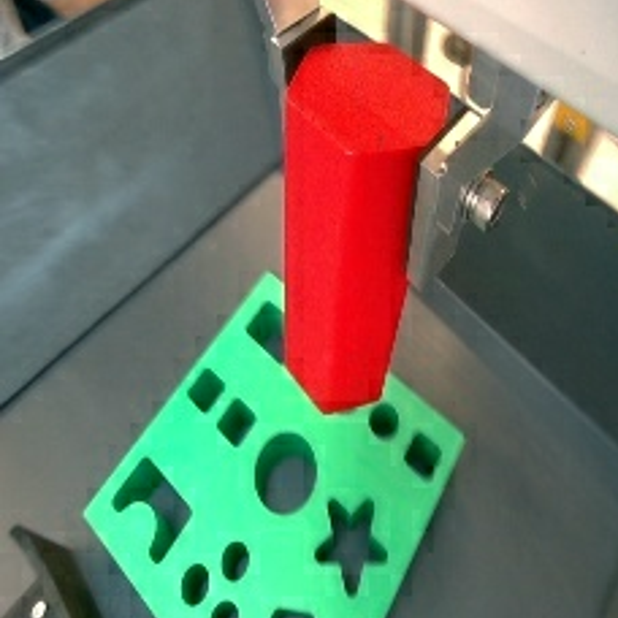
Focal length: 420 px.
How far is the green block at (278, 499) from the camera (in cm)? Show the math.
Physical size ≈ 23.0 cm
Edges: (163, 410), (396, 591)
Apparent size = √((396 − 163)² + (591 − 410)²) = 295 px
Distance = focal length × physical size ÷ apparent size = 420 × 23.0 ÷ 295 = 32.7 cm
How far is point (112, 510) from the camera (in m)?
0.345
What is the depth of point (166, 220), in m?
0.518
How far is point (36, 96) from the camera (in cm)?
41.1
